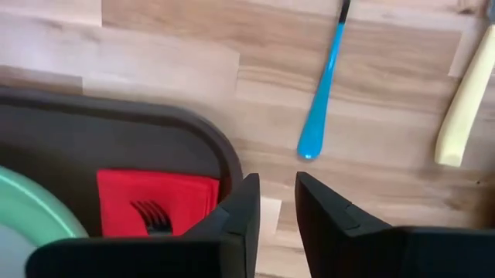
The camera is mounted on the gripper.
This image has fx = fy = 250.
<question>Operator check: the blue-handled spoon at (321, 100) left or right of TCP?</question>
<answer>Right, I think.</answer>
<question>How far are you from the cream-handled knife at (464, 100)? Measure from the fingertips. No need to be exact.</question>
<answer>7in, roughly.</answer>
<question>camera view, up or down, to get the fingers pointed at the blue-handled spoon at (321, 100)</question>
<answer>The gripper should go up.</answer>
